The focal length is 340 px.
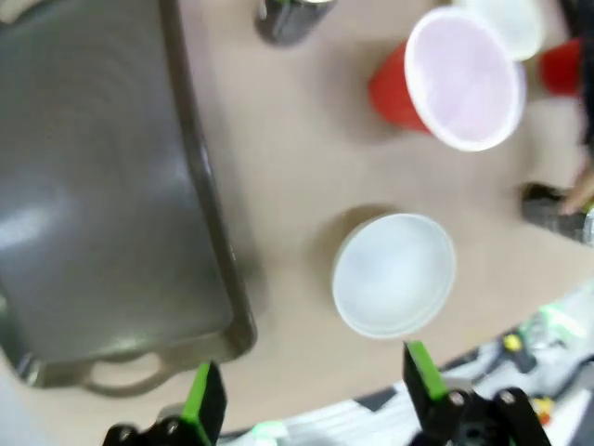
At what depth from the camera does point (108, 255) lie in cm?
25.6

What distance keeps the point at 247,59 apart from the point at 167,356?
0.913 ft

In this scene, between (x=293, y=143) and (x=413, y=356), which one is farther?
(x=293, y=143)

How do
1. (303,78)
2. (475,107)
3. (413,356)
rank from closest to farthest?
(413,356)
(475,107)
(303,78)

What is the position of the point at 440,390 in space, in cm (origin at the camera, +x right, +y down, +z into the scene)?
(4.9, 5.2, 9.3)

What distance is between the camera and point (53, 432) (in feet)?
0.945

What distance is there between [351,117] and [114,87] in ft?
0.674

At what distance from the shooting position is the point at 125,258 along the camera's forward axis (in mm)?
262

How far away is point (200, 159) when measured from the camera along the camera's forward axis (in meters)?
0.255

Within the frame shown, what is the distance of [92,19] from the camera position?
202 millimetres

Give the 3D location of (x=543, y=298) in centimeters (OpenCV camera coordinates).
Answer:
(38.7, 10.4, 40.4)

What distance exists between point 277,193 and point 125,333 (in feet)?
0.622

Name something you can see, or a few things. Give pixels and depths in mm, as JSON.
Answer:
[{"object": "red cup", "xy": [455, 84], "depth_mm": 196}]

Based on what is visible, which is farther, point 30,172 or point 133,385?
point 133,385

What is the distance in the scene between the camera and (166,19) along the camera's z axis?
220 millimetres

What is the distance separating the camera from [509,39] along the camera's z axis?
267 millimetres

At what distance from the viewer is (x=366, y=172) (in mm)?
309

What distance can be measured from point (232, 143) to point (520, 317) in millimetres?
462
